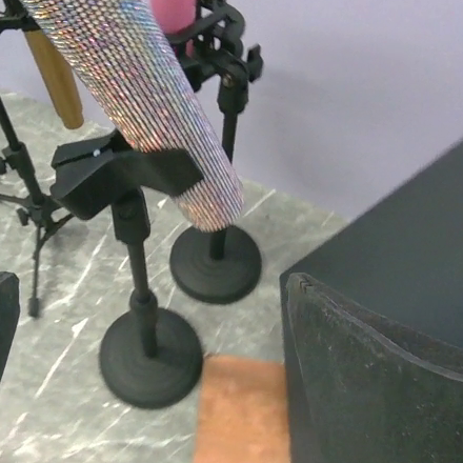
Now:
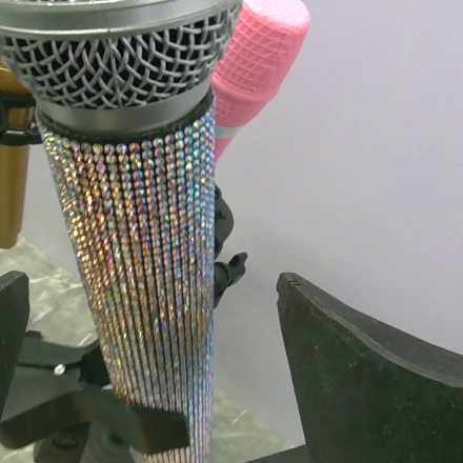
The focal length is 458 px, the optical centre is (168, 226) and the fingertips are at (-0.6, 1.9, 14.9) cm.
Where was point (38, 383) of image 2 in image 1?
[83, 167]
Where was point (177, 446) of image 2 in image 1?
[197, 182]
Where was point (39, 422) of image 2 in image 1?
[94, 192]
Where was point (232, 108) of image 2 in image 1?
out of view
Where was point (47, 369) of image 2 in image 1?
[89, 156]
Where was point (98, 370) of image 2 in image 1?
[124, 144]
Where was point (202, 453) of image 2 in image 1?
[234, 199]
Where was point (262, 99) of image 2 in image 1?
out of view
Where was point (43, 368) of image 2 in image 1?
[86, 156]
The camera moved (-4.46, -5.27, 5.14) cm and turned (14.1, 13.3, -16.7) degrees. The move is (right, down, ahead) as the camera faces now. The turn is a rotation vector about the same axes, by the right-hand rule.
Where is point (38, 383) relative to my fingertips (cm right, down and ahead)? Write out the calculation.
In image 1: (83, 167)
Lens distortion: small
With the camera's turn undone = (83, 167) rotated by (-14.1, -13.3, 16.7) degrees = (-26, 239)
Parallax in y = 239 - 383 = -144 px
Pixels from centre = 239 - 226 = 13 px
Depth = (focal length * move down - pixels from centre * move ahead) / parallax = (458 * (-5.27) - 13 * 5.14) / (-144) = (-2413.66 - 66.82) / (-144) = -2480.48 / (-144) = 17.2 cm
Right of the camera = (x - centre x) * depth / focal length = (38 - 168) * 17.2 / 458 = -4.9 cm
Down from the camera = (y - centre y) * depth / focal length = (383 - 226) * 17.2 / 458 = 5.9 cm
Offset = (right, down, depth) - fingertips = (-4.9, 5.9, 17.2) - (-0.6, 1.9, 14.9) = (-4.3, 4.0, 2.3) cm
Between the fingers? no
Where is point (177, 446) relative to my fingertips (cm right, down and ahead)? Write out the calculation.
In image 1: (197, 182)
Lens distortion: small
With the camera's turn undone = (197, 182) rotated by (-14.1, -13.3, 16.7) degrees = (86, 289)
Parallax in y = 289 - 446 = -157 px
Pixels from centre = 289 - 226 = 63 px
Depth = (focal length * move down - pixels from centre * move ahead) / parallax = (458 * (-5.27) - 63 * 5.14) / (-157) = (-2413.66 - 323.82) / (-157) = -2737.48 / (-157) = 17.4 cm
Right of the camera = (x - centre x) * depth / focal length = (177 - 168) * 17.4 / 458 = 0.3 cm
Down from the camera = (y - centre y) * depth / focal length = (446 - 226) * 17.4 / 458 = 8.4 cm
Offset = (right, down, depth) - fingertips = (0.3, 8.4, 17.4) - (-0.6, 1.9, 14.9) = (0.9, 6.5, 2.5) cm
Between the fingers? no
